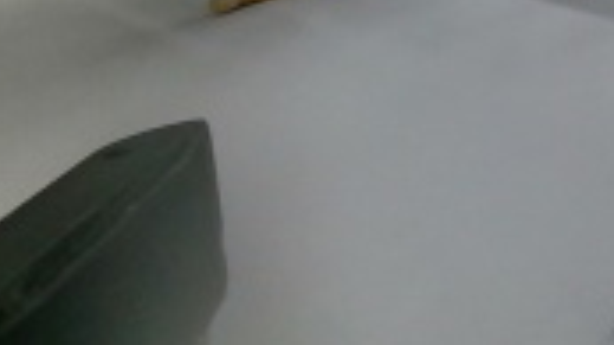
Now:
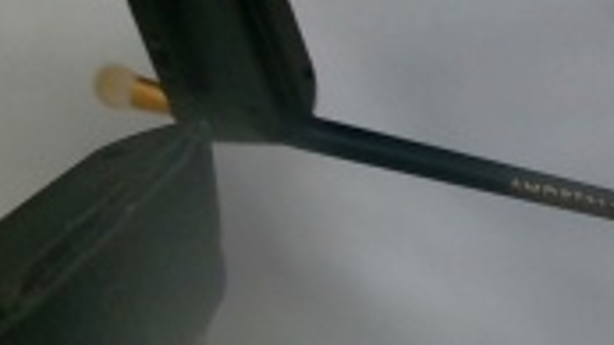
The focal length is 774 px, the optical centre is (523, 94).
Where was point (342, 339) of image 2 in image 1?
[243, 142]
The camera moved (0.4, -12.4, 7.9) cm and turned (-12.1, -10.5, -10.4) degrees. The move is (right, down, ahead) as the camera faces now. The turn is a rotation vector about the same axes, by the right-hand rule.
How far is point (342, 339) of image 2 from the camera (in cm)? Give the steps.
In image 1: (243, 142)
Lens distortion: small
With the camera's turn undone = (243, 142) rotated by (12.1, 10.5, 10.4) degrees = (403, -58)
Shift in y = -58 - 339 = -397 px
Pixels from centre = -58 - 94 = -152 px
Depth = (focal length × move down - pixels from centre × move ahead) / shift = (774 × (-12.4) - (-152) × 7.9) / (-397) = (-9597.6 - (-1200.8)) / (-397) = -8396.8 / (-397) = 21.2 cm
